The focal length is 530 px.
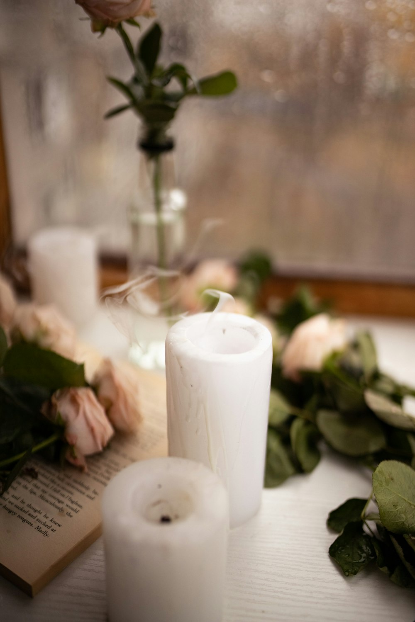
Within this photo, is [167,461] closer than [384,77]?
Yes

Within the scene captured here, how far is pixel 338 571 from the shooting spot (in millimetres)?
342

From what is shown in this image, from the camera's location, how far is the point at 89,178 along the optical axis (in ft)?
2.16

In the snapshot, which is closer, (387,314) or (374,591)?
(374,591)

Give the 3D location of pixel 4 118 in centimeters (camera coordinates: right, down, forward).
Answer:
(-23, -22, 61)

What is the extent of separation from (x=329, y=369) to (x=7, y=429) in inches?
10.3

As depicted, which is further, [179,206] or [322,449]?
[179,206]

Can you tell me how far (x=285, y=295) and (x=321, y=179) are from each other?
0.15 metres

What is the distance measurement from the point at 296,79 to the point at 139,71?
8.9 inches

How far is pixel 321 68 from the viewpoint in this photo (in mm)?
587

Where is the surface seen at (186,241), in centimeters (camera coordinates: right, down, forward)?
(-3, -9, 69)

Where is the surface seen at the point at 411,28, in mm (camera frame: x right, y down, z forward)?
(212, -294, 555)

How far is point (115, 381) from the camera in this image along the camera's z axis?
1.31 ft

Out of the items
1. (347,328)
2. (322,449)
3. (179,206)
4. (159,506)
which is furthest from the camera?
(347,328)

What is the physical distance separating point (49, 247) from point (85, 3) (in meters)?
0.28

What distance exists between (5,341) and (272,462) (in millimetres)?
224

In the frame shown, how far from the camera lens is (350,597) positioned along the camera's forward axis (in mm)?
327

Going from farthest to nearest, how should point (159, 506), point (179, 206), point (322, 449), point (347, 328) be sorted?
point (347, 328), point (179, 206), point (322, 449), point (159, 506)

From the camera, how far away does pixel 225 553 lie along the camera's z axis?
28cm

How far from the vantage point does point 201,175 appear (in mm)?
652

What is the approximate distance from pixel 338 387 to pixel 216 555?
20 cm

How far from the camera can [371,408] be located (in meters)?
0.41

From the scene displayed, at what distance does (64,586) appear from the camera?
328 millimetres
